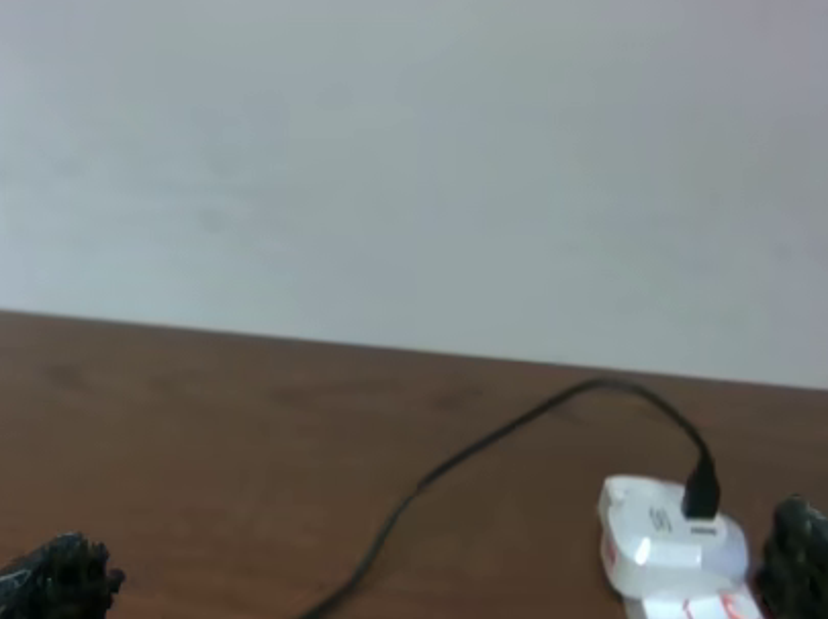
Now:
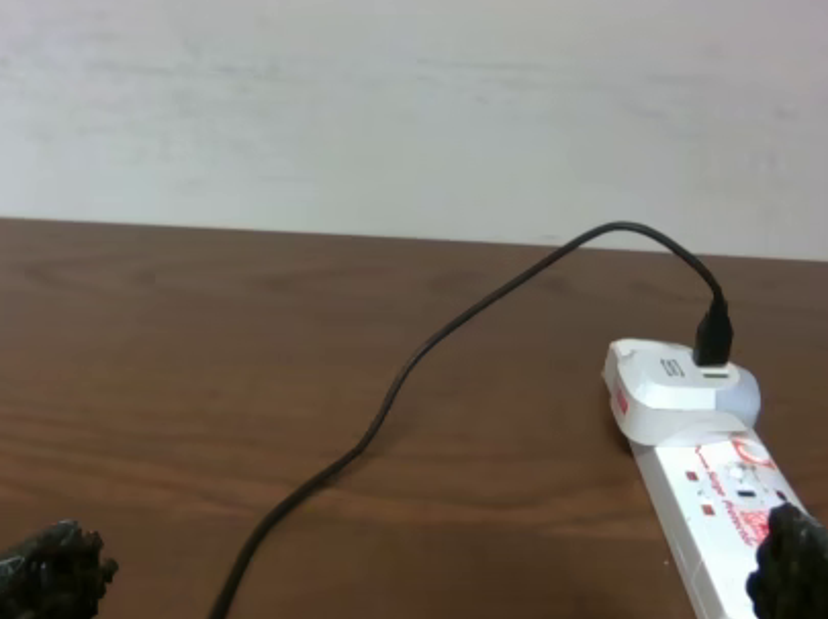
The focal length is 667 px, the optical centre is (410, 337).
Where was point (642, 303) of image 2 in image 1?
[643, 431]
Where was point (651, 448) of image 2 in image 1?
[638, 601]
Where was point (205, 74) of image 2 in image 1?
[231, 194]
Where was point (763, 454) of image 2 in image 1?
[753, 613]
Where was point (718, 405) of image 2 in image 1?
[705, 563]
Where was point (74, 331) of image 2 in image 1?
[87, 440]
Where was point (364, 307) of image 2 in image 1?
[369, 425]
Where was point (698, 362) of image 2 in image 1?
[686, 514]
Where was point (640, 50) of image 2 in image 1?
[643, 187]
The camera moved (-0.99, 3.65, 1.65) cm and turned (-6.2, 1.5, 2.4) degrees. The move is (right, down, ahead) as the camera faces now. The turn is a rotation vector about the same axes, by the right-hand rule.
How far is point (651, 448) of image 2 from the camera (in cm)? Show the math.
In image 1: (638, 601)
Lens distortion: small
Corrected for the turn = (638, 601) rotated by (6.2, -1.5, -2.4) degrees = (620, 510)
Parallax in y = 510 − 448 = 62 px
Pixels from centre = 510 − 337 = 173 px
Depth = (focal length × move down − pixels from centre × move ahead) ÷ parallax = (667 × 3.65 − 173 × 1.65) ÷ 62 = (2434.55 − 285.45) ÷ 62 = 2149.1 ÷ 62 = 34.7 cm
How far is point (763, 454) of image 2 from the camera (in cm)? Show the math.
In image 1: (753, 613)
Lens distortion: small
Corrected for the turn = (753, 613) rotated by (6.2, -1.5, -2.4) degrees = (729, 516)
Parallax in y = 516 − 454 = 62 px
Pixels from centre = 516 − 337 = 179 px
Depth = (focal length × move down − pixels from centre × move ahead) ÷ parallax = (667 × 3.65 − 179 × 1.65) ÷ 62 = (2434.55 − 295.35) ÷ 62 = 2139.2 ÷ 62 = 34.5 cm
